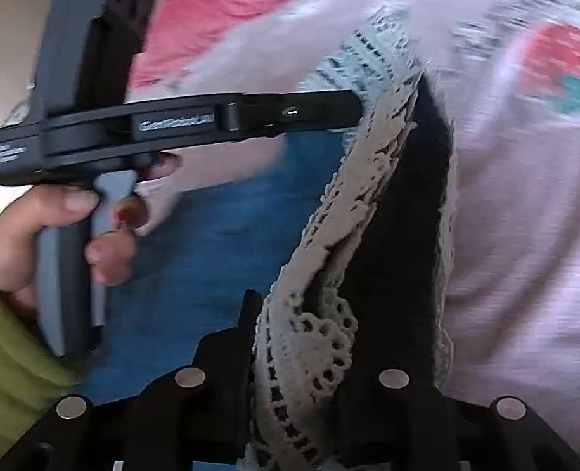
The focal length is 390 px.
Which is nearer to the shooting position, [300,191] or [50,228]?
[50,228]

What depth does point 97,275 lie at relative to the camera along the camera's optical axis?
168 millimetres

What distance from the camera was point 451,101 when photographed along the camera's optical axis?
222 mm

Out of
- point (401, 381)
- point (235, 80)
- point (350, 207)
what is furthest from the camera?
point (235, 80)

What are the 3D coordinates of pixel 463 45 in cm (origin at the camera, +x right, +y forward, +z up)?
(13.0, 24.4, 14.0)

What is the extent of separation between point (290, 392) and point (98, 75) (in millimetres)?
143

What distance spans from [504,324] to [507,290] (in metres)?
0.015

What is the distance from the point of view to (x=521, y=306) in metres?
0.126

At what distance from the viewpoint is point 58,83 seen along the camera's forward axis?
130 millimetres

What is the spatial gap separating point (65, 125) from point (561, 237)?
0.643 feet

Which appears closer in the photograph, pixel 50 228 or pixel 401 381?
pixel 401 381

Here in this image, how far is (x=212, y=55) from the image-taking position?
679 millimetres

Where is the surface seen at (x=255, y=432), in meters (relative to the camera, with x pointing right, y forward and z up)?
(-0.008, 0.081, -0.045)

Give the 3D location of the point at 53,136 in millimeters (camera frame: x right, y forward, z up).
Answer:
(-91, 126, 36)

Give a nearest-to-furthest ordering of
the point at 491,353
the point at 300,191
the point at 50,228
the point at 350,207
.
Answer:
1. the point at 350,207
2. the point at 491,353
3. the point at 50,228
4. the point at 300,191

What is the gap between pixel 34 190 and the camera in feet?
0.490

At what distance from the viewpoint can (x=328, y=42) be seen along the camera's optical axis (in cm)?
41.9

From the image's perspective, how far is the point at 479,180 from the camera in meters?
0.173

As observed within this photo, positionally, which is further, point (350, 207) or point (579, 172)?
point (579, 172)

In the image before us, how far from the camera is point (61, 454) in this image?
0.173 feet

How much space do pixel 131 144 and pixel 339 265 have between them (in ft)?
0.278

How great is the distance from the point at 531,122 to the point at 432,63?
12.8cm

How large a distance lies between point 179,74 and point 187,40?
16.7cm
